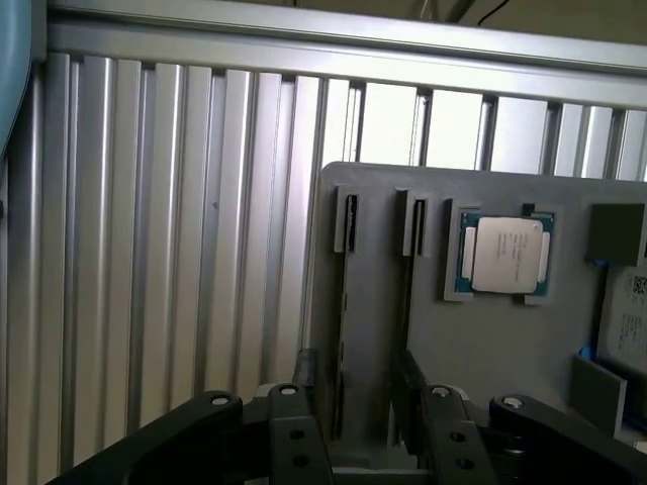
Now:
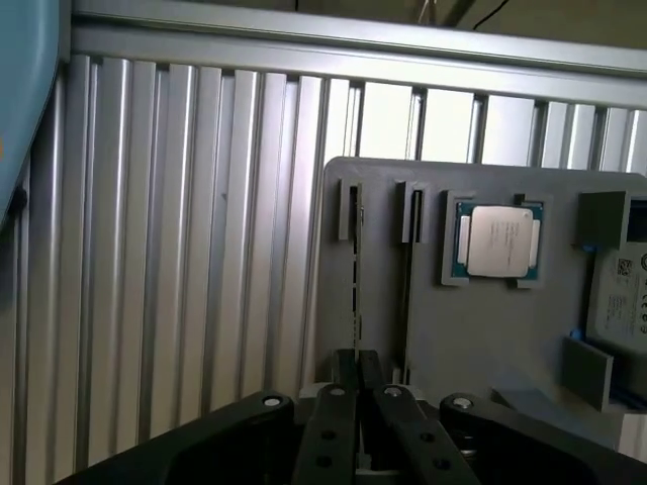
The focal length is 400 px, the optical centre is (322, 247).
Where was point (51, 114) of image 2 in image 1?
[28, 116]
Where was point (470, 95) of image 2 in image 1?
[479, 96]
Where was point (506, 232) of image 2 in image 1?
[514, 245]
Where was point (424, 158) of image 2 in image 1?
[428, 163]
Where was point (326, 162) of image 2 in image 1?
[323, 166]
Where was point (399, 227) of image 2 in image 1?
[400, 239]
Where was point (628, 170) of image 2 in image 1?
[645, 178]
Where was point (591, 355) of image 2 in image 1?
[603, 376]
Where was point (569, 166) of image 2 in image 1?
[584, 173]
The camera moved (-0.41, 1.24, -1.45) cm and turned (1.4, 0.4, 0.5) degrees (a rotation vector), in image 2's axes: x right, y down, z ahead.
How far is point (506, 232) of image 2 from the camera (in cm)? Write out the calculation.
Same point in image 1: (514, 245)
Lens distortion: small
Without the rotation = (514, 245) rotated by (-1.4, -0.4, -0.5) degrees = (511, 253)
Disparity in y = 253 - 232 = 21 px
Pixels from centre = 253 - 247 = 6 px
Depth = (focal length * move down - pixels from centre * move ahead) / disparity = (400 * 1.24 - 6 * (-1.45)) / 21 = (496 - (-8.7)) / 21 = 504.7 / 21 = 24.0 cm
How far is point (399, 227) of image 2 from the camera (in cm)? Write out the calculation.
Same point in image 1: (400, 239)
Lens distortion: small
Without the rotation = (400, 239) rotated by (-1.4, -0.4, -0.5) degrees = (397, 248)
Disparity in y = 248 - 227 = 21 px
Pixels from centre = 248 - 247 = 1 px
Depth = (focal length * move down - pixels from centre * move ahead) / disparity = (400 * 1.24 - 1 * (-1.45)) / 21 = (496 - (-1.45)) / 21 = 497.45 / 21 = 23.7 cm
